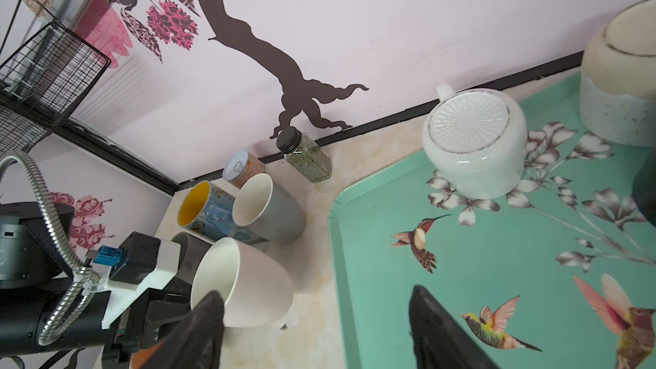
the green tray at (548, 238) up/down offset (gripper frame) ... Down by 10.0 cm.
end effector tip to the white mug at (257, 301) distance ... 22.6 cm.
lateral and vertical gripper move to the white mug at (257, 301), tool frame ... Left by 5.8 cm and down by 17.8 cm.
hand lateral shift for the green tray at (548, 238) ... Right by 22.5 cm.
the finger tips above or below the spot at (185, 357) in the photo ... Above.
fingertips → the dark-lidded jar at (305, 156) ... 34.2 cm.
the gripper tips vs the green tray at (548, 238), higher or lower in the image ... Lower.
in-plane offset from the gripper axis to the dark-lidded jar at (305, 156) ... Left by 1.0 cm and down by 11.9 cm.
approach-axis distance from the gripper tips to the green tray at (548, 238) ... 12.9 cm.
